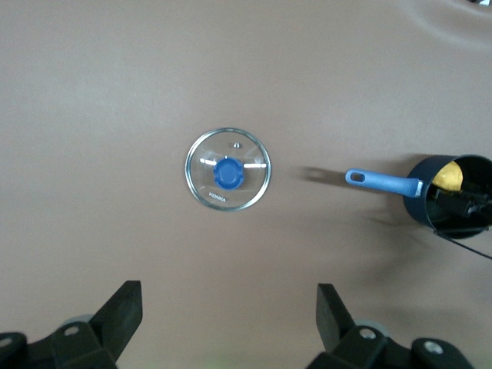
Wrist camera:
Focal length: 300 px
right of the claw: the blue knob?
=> Nope
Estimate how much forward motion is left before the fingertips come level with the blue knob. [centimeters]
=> ~39.5cm
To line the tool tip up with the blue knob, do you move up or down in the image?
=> Up
